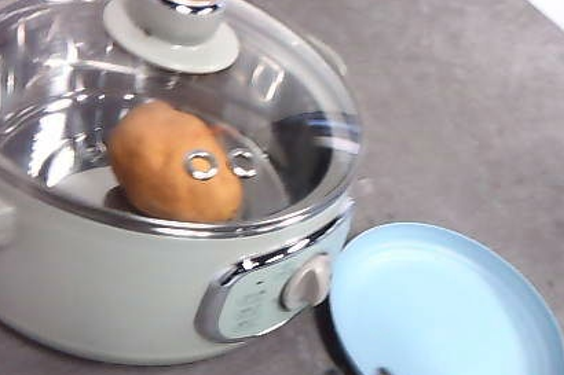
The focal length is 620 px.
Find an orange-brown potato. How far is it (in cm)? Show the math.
Pixel: (175, 160)
Opposite edges: (124, 190), (224, 144)
Size in the image = sqrt((224 - 124)^2 + (190 - 144)^2) = 110 px
Actual size ≈ 6.7 cm
Distance = focal length * actual size / size in the image = 620 * 6.7 / 110 = 37.8 cm
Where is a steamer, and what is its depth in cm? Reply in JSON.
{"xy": [87, 290], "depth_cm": 31.2}
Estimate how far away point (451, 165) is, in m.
0.658
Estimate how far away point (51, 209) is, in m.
0.280
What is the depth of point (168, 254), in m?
0.296
